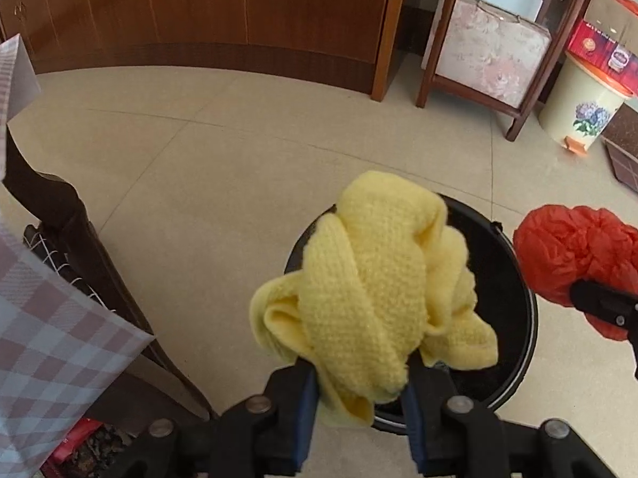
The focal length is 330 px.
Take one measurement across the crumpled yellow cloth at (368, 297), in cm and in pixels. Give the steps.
Actual size ≈ 8.0 cm
Opposite edges: (264, 348), (467, 250)
Size in pixels = √((467 - 264)² + (348 - 250)²) = 225 px
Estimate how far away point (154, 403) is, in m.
0.24
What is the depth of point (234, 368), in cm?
44.9
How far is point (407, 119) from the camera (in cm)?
79.1
